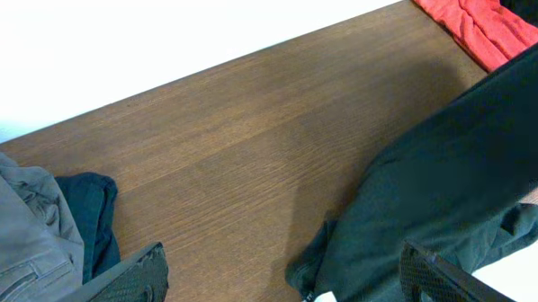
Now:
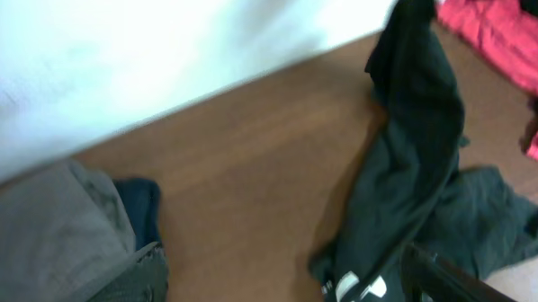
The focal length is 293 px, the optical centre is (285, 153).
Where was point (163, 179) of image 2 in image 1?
[119, 174]
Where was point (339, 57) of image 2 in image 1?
[319, 41]
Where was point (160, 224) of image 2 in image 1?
[116, 226]
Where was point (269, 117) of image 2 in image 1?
[243, 104]
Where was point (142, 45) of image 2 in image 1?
[89, 13]
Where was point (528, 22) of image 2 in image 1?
[508, 14]
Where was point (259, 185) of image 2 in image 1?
[231, 181]
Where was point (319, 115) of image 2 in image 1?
[298, 104]
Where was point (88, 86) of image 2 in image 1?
[18, 61]
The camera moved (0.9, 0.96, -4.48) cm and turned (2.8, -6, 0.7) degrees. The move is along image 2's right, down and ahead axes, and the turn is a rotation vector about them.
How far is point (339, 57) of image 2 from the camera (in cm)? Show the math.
Match in image 1: (319, 41)
Lens distortion: small
Without the rotation = (319, 41) rotated by (-2.8, 6, -0.7) degrees = (348, 55)
Shift in x = 348 - 339 = 9 px, too small to triangulate
Depth by eye ~ 58.2 cm
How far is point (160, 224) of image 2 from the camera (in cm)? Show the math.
Match in image 1: (116, 226)
Lens distortion: small
Without the rotation = (116, 226) rotated by (-2.8, 6, -0.7) degrees = (154, 239)
Shift in y = 239 - 224 = 15 px
Pixels from centre = 239 - 153 = 86 px
Depth = (focal length * move down - pixels from centre * move ahead) / shift = (293 * 0.96 - 86 * (-4.48)) / 15 = (281.28 - (-385.28)) / 15 = 666.56 / 15 = 44.4 cm
